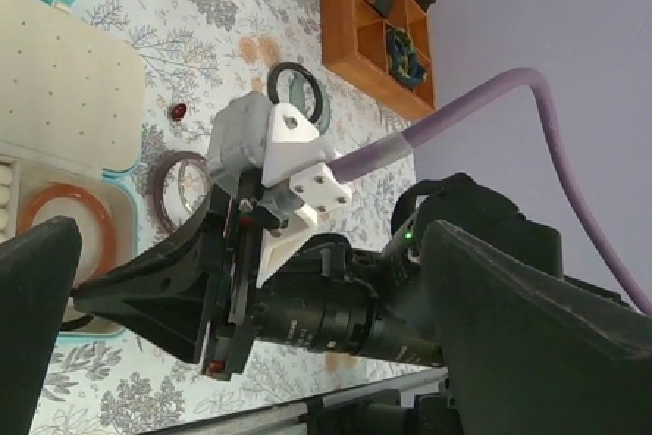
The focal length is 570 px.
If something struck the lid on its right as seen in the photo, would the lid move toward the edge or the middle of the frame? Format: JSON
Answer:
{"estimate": "the edge"}
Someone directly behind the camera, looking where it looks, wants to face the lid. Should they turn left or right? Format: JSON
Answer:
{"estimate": "left"}
